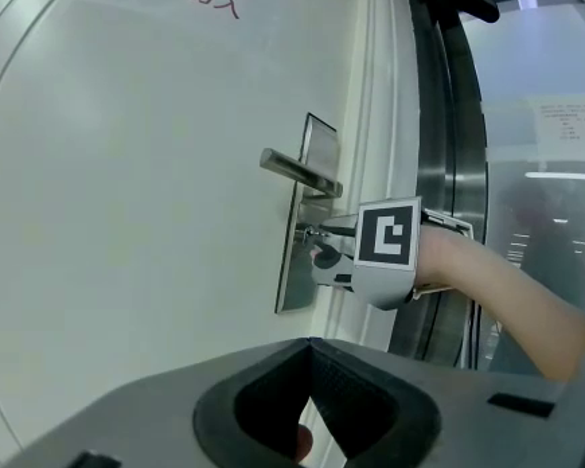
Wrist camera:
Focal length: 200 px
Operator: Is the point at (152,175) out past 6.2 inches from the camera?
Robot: yes
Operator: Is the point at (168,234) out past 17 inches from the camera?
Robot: no
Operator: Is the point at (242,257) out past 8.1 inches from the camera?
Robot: yes
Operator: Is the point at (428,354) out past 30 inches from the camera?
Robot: no
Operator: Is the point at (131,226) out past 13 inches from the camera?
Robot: no
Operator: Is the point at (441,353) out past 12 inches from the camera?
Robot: yes
